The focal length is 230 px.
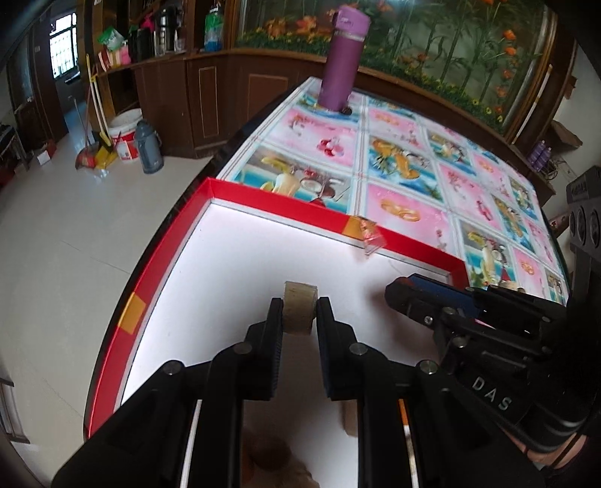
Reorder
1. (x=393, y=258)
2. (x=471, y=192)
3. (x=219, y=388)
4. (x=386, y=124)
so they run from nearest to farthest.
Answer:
(x=219, y=388)
(x=393, y=258)
(x=471, y=192)
(x=386, y=124)

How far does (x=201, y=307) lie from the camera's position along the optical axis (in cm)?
14.7

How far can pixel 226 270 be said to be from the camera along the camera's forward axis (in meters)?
0.167

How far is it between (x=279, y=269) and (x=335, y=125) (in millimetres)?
299

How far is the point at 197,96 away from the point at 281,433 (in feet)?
4.780

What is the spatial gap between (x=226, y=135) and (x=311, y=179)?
54.64 inches

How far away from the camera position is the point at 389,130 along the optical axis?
15.30 inches

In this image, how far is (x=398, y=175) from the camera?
0.298 meters

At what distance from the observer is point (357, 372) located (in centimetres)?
7.0

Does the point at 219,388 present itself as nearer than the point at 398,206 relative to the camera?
Yes

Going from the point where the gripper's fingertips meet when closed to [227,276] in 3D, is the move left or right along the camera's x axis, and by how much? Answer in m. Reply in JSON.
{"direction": "left", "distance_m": 0.052}

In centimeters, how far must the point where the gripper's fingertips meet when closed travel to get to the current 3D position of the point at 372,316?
7.3

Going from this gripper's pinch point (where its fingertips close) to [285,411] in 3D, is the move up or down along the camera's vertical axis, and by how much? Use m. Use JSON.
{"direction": "down", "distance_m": 0.069}

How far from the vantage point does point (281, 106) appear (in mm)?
341

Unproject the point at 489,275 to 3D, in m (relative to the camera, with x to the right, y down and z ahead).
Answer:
(0.250, 0.036, 0.223)

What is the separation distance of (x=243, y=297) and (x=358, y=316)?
0.086m

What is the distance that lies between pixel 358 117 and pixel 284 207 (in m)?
0.333

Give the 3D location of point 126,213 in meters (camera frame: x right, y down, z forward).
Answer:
(-0.993, -0.198, 1.059)

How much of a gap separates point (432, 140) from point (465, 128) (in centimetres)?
94.9

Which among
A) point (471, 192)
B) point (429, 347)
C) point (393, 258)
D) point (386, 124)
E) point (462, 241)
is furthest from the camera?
point (386, 124)

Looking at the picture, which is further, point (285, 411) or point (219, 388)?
point (285, 411)

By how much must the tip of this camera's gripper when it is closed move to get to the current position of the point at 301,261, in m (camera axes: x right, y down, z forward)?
(0.003, -0.023, 0.053)

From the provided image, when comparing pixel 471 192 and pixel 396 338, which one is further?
pixel 471 192

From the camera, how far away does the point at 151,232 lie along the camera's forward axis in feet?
3.366

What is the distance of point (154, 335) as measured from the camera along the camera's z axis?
0.128 meters

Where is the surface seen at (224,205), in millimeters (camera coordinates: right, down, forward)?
(-66, -38, 197)

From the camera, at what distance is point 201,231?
0.590 feet
